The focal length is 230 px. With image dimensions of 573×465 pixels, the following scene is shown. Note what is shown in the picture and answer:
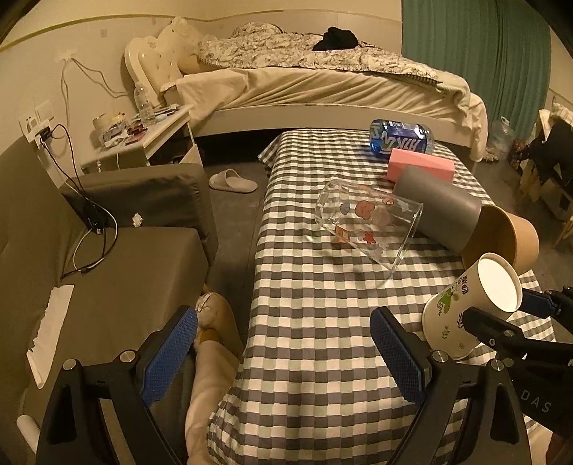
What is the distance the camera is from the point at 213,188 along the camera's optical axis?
4.042 ft

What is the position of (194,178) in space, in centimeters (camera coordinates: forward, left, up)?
(53.6, 22.9, 13.7)

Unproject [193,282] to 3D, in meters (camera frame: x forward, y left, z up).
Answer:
(0.579, 0.250, -0.133)

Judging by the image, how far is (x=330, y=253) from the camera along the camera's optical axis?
0.241 m

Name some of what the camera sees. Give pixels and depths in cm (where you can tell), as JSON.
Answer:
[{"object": "grey cup", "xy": [438, 205], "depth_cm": 20.9}, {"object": "pink box", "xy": [420, 163]}, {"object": "brown paper cup", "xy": [506, 239]}, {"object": "bed", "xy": [329, 81], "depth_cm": 98.9}, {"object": "blue bottle", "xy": [400, 136], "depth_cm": 33.3}, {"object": "checkered table", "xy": [310, 307], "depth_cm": 19.9}]

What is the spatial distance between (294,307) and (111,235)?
26.04 inches

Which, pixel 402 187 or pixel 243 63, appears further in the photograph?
pixel 243 63

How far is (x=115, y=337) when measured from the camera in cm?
36.6

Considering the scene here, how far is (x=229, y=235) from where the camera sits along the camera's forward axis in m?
0.983

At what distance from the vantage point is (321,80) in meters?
0.990

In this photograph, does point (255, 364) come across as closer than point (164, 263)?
Yes

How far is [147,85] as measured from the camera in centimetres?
92.4

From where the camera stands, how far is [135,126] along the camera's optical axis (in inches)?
31.44

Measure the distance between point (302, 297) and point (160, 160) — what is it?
1225mm

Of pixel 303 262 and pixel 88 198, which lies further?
pixel 88 198

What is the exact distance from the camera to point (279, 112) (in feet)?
3.611

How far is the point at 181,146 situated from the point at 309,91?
0.739 meters

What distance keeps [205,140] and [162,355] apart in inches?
64.49
